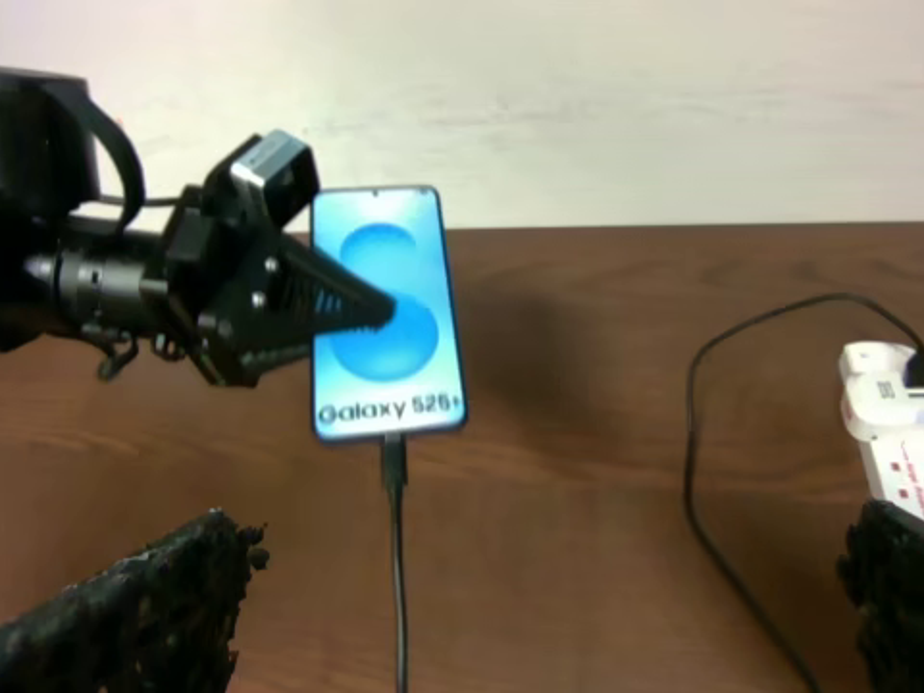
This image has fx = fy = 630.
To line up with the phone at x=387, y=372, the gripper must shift left.
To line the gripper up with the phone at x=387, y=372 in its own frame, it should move 73 mm left and 70 mm down.
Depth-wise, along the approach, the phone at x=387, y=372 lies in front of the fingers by 204 mm.
